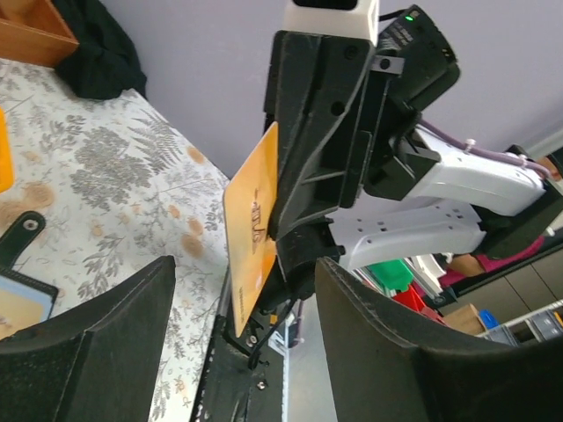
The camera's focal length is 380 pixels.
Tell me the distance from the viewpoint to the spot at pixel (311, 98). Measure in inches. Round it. 9 inches
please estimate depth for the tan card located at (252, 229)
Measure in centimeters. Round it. 16 centimeters
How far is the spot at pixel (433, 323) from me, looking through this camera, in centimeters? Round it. 9 centimeters
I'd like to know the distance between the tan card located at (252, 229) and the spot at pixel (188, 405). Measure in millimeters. 286 millimeters
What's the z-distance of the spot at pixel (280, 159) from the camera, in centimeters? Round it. 20 centimeters
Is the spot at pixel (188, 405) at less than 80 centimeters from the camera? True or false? true
